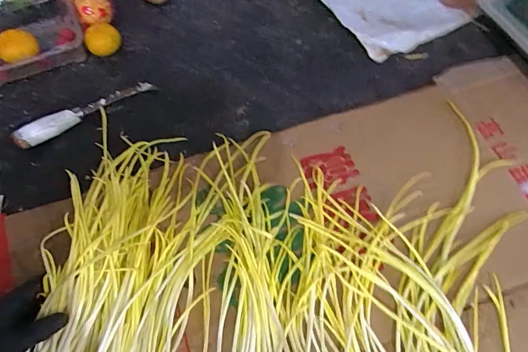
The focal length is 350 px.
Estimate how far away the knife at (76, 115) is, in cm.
50.8
